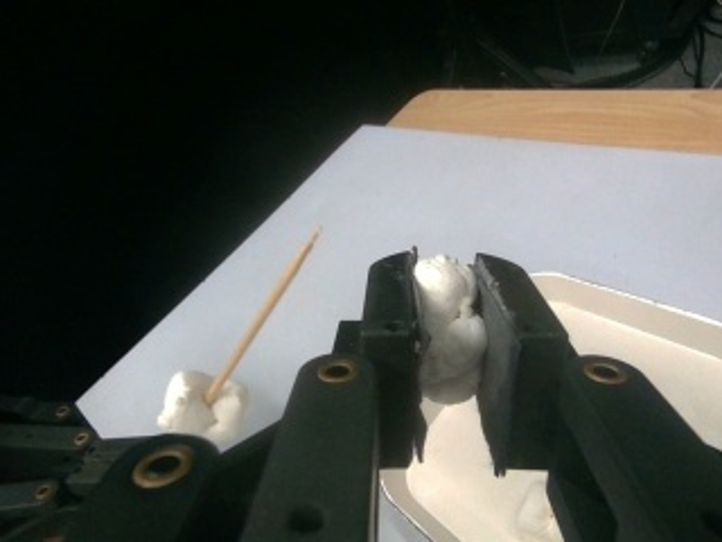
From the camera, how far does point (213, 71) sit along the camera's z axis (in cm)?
87.5

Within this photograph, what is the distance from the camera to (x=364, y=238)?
418mm

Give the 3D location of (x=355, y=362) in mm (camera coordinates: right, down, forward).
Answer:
(-1, 14, 73)

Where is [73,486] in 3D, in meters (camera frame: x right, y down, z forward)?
(-0.098, 0.074, 0.174)

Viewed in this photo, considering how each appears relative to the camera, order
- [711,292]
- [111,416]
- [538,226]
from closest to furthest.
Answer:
[711,292], [538,226], [111,416]

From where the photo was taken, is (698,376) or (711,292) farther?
(711,292)

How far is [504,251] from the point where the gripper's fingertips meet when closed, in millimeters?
229

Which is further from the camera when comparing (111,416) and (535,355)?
(111,416)

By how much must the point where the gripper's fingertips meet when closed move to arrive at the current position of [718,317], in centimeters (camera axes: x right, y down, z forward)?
(15.7, 1.6, 11.3)

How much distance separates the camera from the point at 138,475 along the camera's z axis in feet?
0.195

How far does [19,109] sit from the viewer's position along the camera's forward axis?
2.501ft

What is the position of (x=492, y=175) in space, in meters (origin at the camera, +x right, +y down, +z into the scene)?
(0.107, -0.077, 0.388)

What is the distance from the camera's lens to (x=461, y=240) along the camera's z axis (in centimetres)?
35.4

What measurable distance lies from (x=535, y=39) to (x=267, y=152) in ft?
2.877

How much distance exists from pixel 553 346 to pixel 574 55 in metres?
1.536

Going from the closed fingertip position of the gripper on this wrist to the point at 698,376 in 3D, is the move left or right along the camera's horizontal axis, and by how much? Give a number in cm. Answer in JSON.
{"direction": "right", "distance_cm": 13.7}

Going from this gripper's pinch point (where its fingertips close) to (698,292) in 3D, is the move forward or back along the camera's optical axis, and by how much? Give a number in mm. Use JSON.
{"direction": "forward", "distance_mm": 127}

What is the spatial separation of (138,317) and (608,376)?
3.084ft

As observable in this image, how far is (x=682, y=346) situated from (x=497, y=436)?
0.190m

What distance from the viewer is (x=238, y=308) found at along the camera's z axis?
443 millimetres

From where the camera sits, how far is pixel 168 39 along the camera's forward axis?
0.830m

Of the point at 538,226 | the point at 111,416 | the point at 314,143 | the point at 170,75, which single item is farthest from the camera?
the point at 314,143

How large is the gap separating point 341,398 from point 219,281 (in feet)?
1.465

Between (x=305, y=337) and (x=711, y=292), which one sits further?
(x=305, y=337)

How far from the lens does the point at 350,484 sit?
52mm

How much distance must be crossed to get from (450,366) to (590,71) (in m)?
1.553

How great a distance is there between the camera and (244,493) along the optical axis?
63 millimetres
